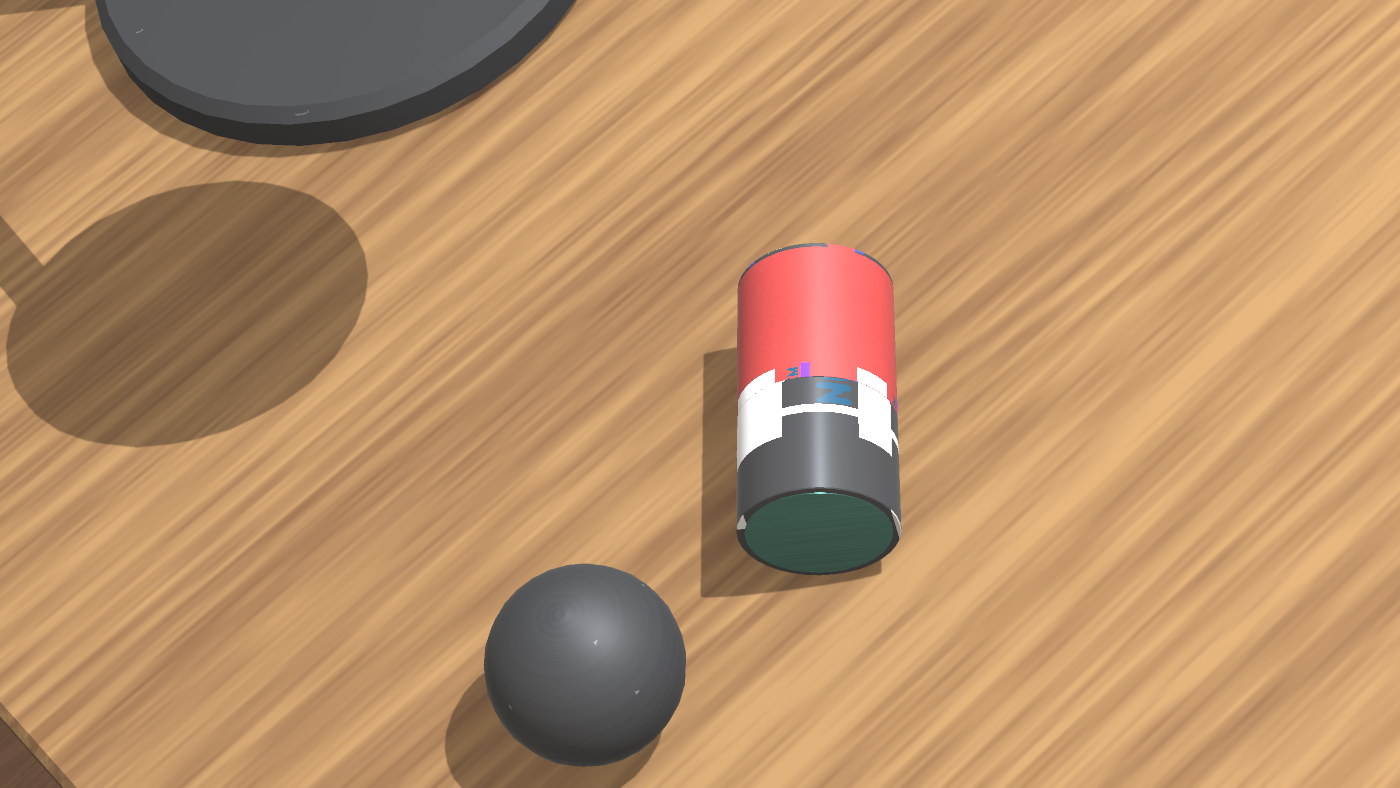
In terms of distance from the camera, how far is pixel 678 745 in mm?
602

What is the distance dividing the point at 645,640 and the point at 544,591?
2.2 centimetres

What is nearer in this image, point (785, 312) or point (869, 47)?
point (785, 312)

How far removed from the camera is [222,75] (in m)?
0.715

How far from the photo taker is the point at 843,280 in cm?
62.0

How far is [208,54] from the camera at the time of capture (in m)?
0.720

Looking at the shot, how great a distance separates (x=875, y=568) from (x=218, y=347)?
0.168 metres

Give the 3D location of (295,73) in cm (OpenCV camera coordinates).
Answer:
(-9.5, -7.5, 71.0)

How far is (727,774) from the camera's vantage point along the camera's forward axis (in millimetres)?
596

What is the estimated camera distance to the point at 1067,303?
642mm

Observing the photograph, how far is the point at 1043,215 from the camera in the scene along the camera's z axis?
0.657 metres

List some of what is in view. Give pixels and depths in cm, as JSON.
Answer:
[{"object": "battery", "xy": [817, 411], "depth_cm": 60.0}]

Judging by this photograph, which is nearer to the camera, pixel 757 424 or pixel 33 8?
pixel 757 424

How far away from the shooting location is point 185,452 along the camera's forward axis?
671 mm

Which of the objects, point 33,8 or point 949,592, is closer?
point 949,592

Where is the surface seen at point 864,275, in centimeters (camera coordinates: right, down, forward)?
(3.4, -2.4, 62.3)

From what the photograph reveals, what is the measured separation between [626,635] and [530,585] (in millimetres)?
24

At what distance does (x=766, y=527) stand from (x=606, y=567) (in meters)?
0.034
